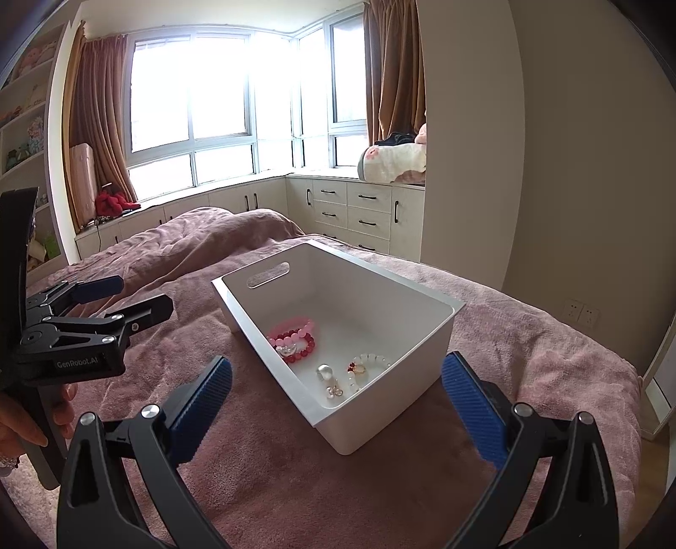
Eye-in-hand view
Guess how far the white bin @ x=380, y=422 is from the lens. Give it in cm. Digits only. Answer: 22.2
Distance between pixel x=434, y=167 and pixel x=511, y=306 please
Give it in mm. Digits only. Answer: 697
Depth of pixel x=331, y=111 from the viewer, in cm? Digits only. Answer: 216.9
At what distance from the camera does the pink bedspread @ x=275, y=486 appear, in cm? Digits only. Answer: 18.1
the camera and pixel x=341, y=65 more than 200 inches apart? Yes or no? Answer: no
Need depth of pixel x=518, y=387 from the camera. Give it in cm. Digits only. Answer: 25.1
